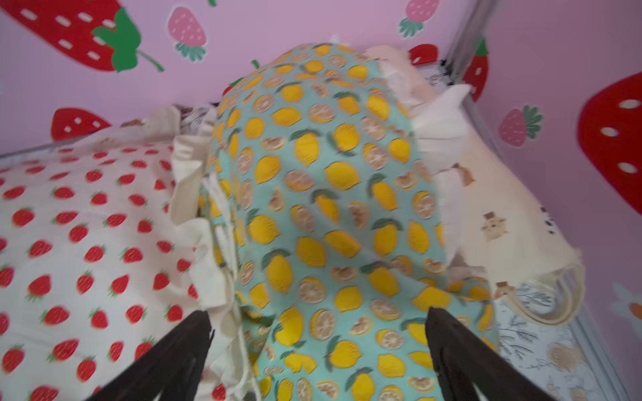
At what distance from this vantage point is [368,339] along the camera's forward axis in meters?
0.16

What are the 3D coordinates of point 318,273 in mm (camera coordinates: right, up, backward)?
(1, -51, -164)

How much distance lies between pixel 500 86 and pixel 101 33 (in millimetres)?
777

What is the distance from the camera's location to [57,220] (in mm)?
249

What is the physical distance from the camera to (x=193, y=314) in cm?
8.9

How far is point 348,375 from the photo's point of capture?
167mm

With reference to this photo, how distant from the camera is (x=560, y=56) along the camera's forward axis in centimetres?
32.8

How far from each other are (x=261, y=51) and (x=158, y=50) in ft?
0.68

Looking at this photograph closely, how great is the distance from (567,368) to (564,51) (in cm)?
40.4

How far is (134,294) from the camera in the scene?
244mm

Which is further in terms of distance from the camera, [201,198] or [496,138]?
[496,138]

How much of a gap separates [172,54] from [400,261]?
57.7 cm

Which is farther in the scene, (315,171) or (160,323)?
(160,323)

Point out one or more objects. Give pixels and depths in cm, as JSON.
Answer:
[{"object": "cream bear case", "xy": [493, 208], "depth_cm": 27.3}]

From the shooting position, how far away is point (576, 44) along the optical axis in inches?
12.08

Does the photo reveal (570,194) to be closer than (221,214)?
No

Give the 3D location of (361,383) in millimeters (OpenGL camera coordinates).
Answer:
(34, -129, -168)

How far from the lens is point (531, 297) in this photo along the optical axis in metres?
0.32
